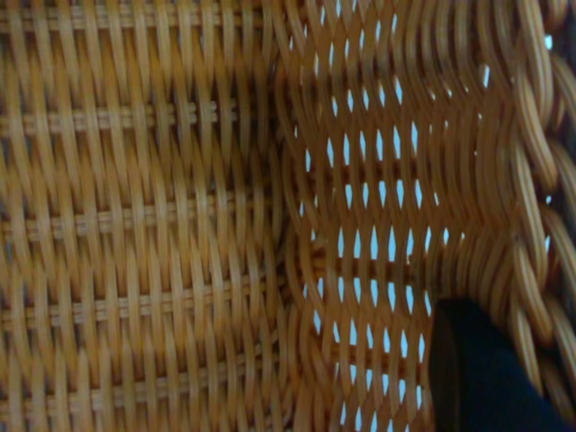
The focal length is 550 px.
1. How far off is point (x=156, y=31) from whoever took this picture?
A. 18 centimetres B. 29 centimetres C. 72 centimetres D. 46 centimetres
A.
2. How far off is point (x=77, y=222) from whoever took this picture?
A. 36 centimetres B. 19 centimetres
B.
3. How far off is the orange weave @ (x=181, y=226) from whoever took this picture?
A. 19 centimetres B. 12 centimetres
A.
4. How far off is point (x=2, y=276) from whoever took this picture?
A. 29 centimetres B. 7 centimetres C. 11 centimetres D. 18 centimetres
D.
5. How far off is point (x=109, y=344) from whoever took this picture?
A. 28 centimetres B. 19 centimetres
B.
6. How far off is point (x=111, y=262) from whoever took this picture?
A. 29 centimetres B. 66 centimetres C. 44 centimetres D. 19 centimetres
D.
